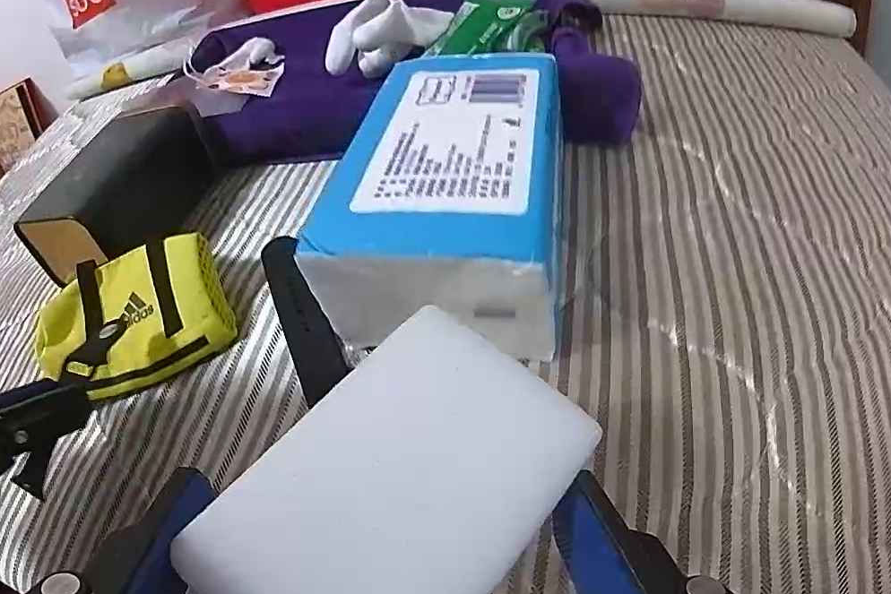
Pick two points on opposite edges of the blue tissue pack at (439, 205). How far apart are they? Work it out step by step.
Real span: about 9.0 cm
Edge pixels: (315, 204), (557, 207)
Apparent span = sqrt((557 - 315)^2 + (207 - 204)^2) = 242 px
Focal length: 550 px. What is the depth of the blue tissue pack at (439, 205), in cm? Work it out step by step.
Distance = focal length * real span / apparent span = 550 * 9.0 / 242 = 20.5 cm
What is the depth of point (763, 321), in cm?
19.3
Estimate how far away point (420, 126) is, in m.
0.225
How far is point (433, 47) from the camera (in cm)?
33.0
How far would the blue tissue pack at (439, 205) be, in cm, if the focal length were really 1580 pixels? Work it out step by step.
Distance = focal length * real span / apparent span = 1580 * 9.0 / 242 = 58.8 cm
